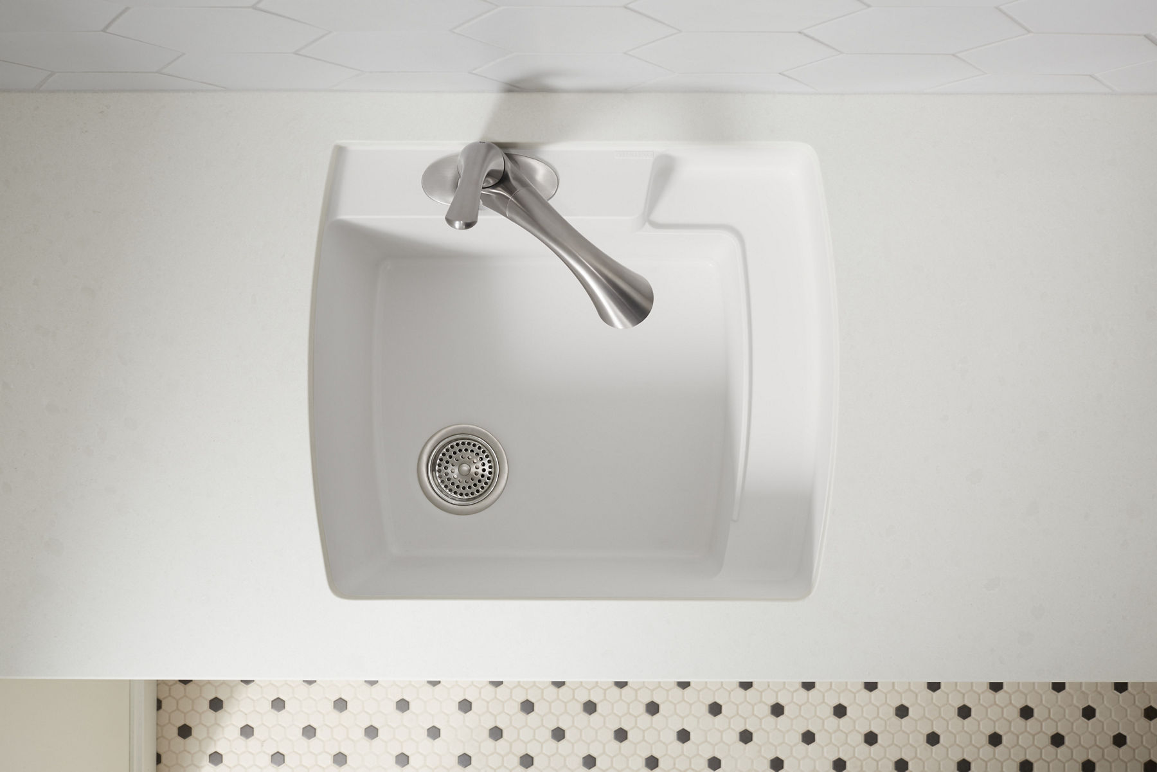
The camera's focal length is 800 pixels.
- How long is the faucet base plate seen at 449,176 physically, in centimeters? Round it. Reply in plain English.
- 15 centimetres.
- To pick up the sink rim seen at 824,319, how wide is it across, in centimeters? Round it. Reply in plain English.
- About 58 centimetres, judging by the image.
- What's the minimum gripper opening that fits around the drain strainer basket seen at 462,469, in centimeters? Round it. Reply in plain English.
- It's about 11 centimetres across.
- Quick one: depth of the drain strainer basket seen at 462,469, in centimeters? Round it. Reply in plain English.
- I'd estimate 96 centimetres.
